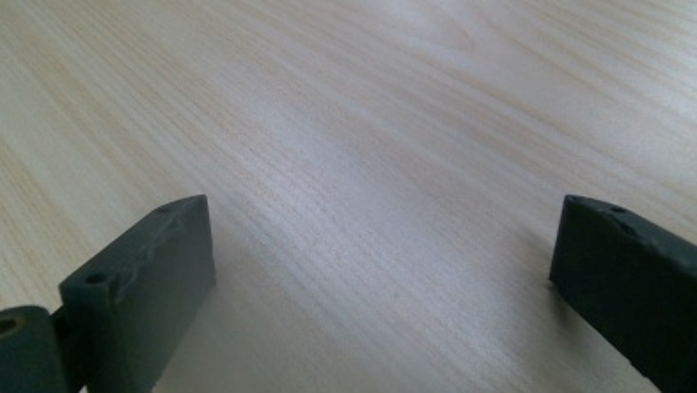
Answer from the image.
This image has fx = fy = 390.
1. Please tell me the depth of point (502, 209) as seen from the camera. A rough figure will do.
about 115 millimeters
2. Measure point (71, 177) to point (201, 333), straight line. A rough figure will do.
about 67 millimeters
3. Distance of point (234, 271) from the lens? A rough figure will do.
about 106 millimeters
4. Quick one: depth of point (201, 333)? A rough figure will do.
about 99 millimeters
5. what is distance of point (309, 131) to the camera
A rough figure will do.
about 127 millimeters
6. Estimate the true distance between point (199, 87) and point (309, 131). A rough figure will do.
about 44 millimeters
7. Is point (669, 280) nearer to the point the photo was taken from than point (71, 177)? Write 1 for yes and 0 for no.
1
